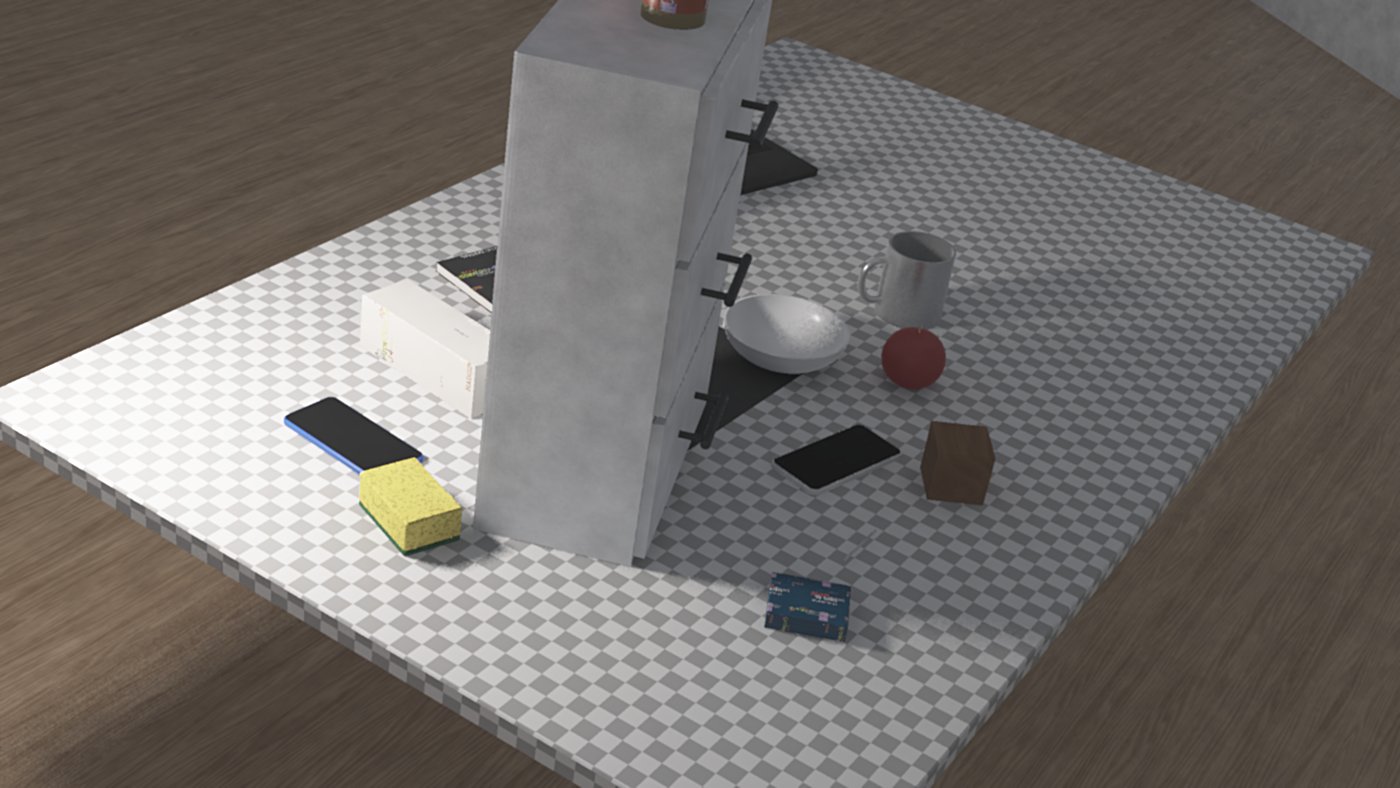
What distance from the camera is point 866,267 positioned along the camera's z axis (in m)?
2.29

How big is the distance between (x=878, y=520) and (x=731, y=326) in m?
0.38

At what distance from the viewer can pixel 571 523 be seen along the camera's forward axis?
1805mm

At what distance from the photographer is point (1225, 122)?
16.010 feet

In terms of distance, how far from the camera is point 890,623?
179.8 centimetres

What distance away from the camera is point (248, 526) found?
5.869 ft

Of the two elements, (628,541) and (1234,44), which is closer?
(628,541)

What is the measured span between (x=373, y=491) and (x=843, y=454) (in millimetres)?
536

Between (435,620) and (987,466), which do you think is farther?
(987,466)

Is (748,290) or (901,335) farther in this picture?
(748,290)

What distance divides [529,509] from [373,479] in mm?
159

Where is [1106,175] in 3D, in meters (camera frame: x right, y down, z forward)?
(0.633, -0.340, 2.826)

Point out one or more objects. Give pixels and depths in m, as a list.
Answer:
- box [808, 606]: 1.770 m
- phone [836, 459]: 2.021 m

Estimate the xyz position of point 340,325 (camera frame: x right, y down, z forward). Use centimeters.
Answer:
(-42.3, -8.0, 213.4)

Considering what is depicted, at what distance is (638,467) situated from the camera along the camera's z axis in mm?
1755

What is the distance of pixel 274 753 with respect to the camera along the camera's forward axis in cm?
242.1

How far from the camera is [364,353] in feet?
6.85

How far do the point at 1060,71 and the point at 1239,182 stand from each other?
2.327ft
